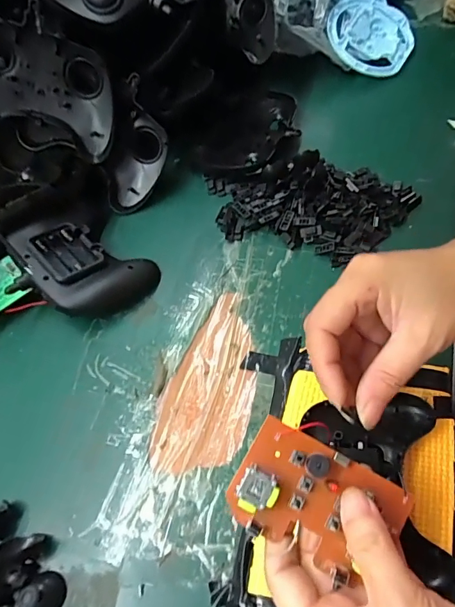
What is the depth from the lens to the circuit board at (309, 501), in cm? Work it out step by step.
Opposite edges: (249, 447), (398, 540)
True size across the line of sight ≈ 9.0 cm
Apparent size = √((398 − 249)² + (540 − 447)²) = 176 px
Focal length ≈ 430 px
Depth = focal length × true size / apparent size = 430 × 9.0 / 176 = 22.0 cm
